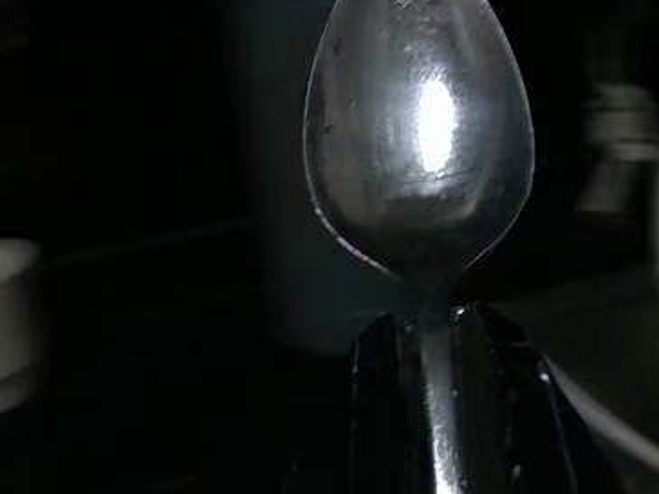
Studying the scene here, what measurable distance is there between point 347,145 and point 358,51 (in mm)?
17

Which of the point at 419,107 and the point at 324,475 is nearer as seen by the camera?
the point at 324,475

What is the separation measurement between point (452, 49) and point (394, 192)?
2.6 centimetres

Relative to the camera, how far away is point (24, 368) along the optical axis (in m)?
0.46

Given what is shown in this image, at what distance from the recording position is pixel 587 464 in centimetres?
7.3

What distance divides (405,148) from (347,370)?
40 mm

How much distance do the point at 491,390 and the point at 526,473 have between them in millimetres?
14

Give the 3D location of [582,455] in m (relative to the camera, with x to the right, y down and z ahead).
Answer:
(0.026, 0.021, 0.074)

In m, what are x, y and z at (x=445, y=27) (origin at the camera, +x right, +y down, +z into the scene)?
(0.020, -0.037, 0.123)

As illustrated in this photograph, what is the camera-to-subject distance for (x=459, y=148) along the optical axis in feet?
0.39

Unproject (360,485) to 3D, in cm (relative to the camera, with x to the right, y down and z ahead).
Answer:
(0.3, 2.4, 7.4)

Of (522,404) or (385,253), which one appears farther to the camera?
(385,253)

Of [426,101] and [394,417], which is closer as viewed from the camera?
[394,417]

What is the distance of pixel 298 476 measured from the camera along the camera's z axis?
0.07 m

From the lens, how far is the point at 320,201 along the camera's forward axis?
0.13 m

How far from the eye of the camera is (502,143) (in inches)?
4.61

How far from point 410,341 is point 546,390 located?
0.02 m

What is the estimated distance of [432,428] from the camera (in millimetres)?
85

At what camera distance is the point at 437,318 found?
4.17 inches

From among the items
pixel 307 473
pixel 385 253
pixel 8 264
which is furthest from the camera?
pixel 8 264

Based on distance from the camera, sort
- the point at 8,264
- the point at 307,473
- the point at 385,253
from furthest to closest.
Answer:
1. the point at 8,264
2. the point at 385,253
3. the point at 307,473

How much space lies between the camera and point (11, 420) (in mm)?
448
